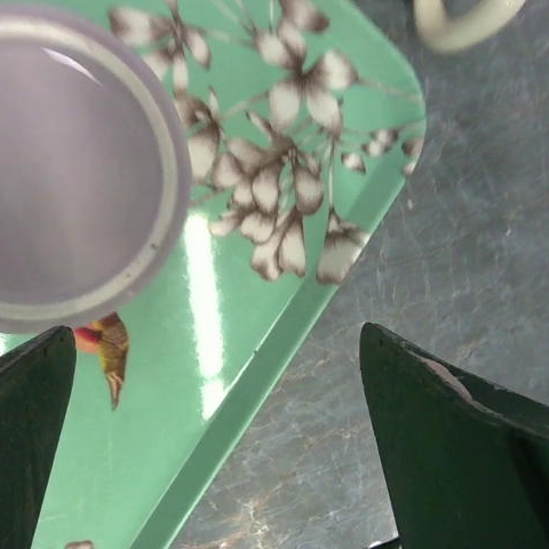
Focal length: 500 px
<question>Sweeping right in the camera image, does the gripper travel away from or toward the lilac mug?</question>
<answer>away from</answer>
<question>Which direction, left or right, would you tug the lilac mug to get it farther from the middle of the image?</question>
<answer>left</answer>
